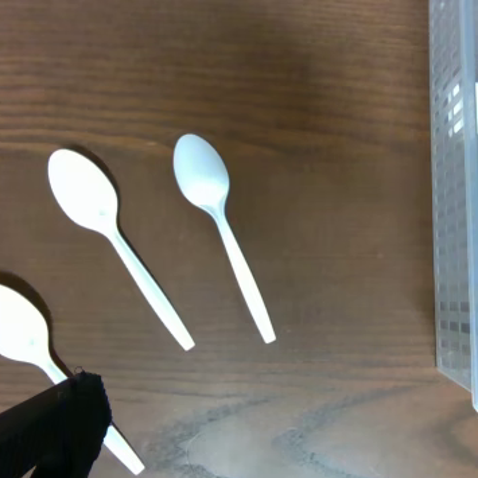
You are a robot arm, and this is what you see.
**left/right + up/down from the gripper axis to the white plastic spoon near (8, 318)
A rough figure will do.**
20cm to the left, then 10cm down

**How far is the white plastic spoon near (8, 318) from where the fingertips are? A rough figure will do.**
29cm

